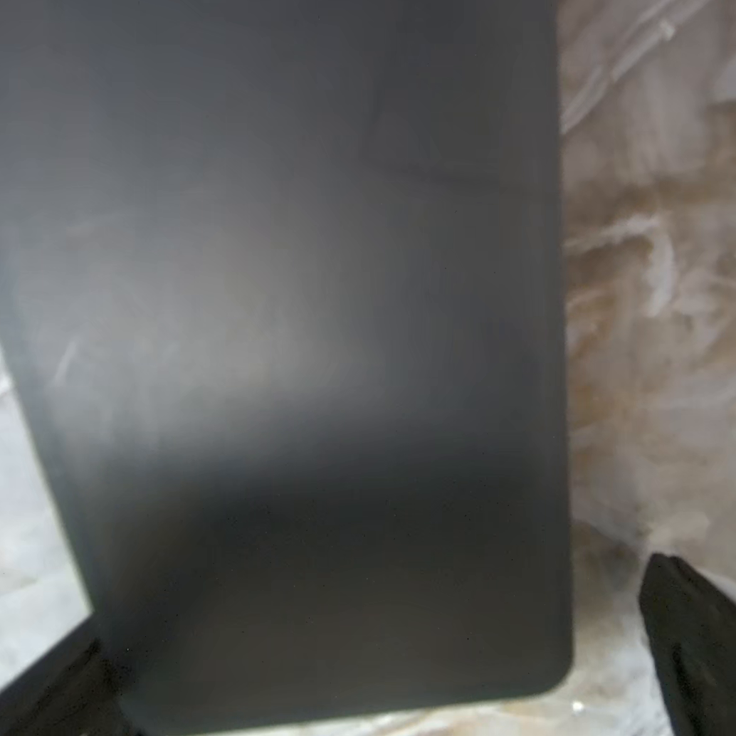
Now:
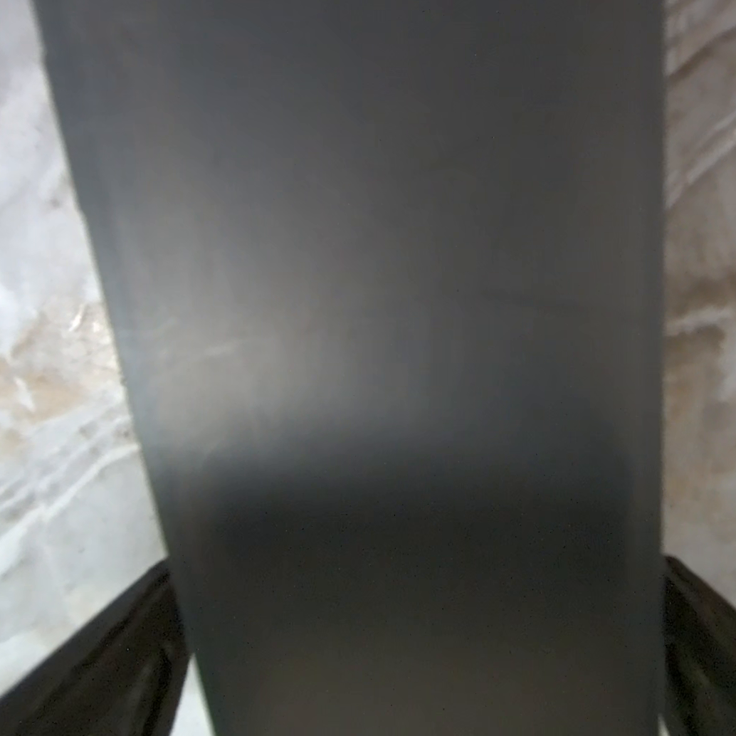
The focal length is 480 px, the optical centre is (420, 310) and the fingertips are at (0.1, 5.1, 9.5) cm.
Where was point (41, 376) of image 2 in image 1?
out of view
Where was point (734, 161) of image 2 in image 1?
[661, 56]
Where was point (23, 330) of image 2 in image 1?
out of view
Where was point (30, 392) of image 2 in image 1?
out of view
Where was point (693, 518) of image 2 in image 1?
[623, 439]
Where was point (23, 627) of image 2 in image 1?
out of view
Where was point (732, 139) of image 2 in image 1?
[658, 31]
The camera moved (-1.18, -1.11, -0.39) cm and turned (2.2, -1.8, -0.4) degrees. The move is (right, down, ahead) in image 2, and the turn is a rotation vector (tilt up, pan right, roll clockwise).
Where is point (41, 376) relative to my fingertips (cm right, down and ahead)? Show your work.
In image 1: out of view, so can't triangulate
Depth by eye ≈ 8.7 cm
Right of the camera = (x - centre x) * depth / focal length = (41 - 420) * 8.7 / 480 = -6.9 cm
Down from the camera = (y - centre y) * depth / focal length = (376 - 310) * 8.7 / 480 = 1.2 cm
Offset = (right, down, depth) - fingertips = (-6.9, 1.2, 8.7) - (0.1, 5.1, 9.5) = (-7.0, -3.9, -0.8) cm
If I closed now, would that point be between the fingertips? no
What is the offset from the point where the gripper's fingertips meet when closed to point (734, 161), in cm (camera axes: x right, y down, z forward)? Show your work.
In image 1: (661, 56)
Lens distortion: small
Without the rotation = (661, 56) rotated by (-2.2, 1.8, 0.4) degrees = (677, 77)
Disparity in y = 77 - 161 = -84 px
Pixels from centre = 77 - 310 = -233 px
Depth = (focal length * move down - pixels from centre * move ahead) / disparity = (480 * (-1.11) - (-233) * (-0.39)) / (-84) = (-532.8 - 90.87) / (-84) = -623.67 / (-84) = 7.4 cm
Right of the camera ≈ 4.9 cm
Down from the camera ≈ -2.1 cm
Offset = (right, down, depth) - fingertips = (4.9, -2.1, 7.4) - (0.1, 5.1, 9.5) = (4.8, -7.2, -2.1) cm
If I closed now, would that point be between the fingertips? no
